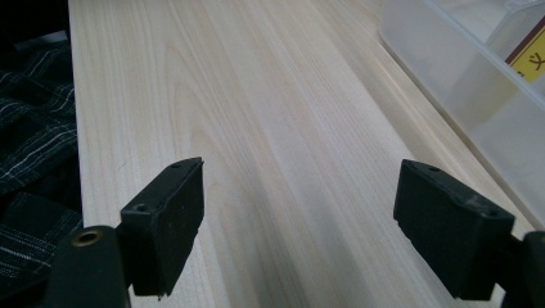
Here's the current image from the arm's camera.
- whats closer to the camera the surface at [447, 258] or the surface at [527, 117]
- the surface at [447, 258]
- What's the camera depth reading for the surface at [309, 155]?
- 15.7 cm
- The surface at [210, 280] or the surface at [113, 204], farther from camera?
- the surface at [113, 204]
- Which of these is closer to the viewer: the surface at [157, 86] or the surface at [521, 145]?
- the surface at [521, 145]
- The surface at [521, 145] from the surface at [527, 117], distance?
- 1.5 cm
